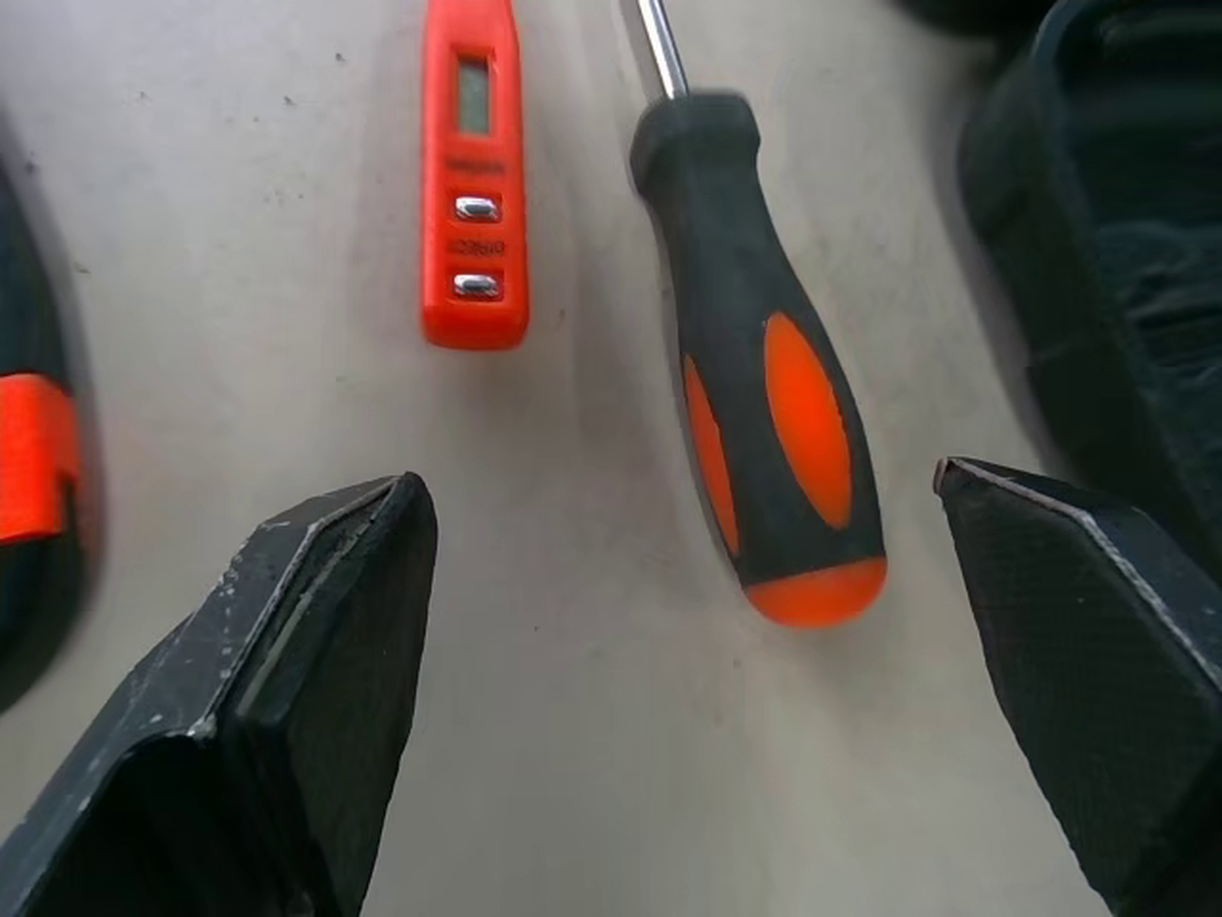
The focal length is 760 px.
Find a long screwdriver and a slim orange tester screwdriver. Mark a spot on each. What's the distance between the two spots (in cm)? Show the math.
Long screwdriver: at (778, 434), depth: about 12.4 cm
Slim orange tester screwdriver: at (472, 228), depth: about 12.0 cm
Difference in the image plane: about 6.0 cm
Depth difference = 12.4 - 12.0 = 0.4 cm
Straight-line distance = sqrt(difference in the image plane^2 + depth difference^2) = sqrt(6.0^2 + 0.4^2) = 6.0 cm
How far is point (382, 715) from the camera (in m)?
0.076
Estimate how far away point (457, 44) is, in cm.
12.9
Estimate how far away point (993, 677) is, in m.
0.087
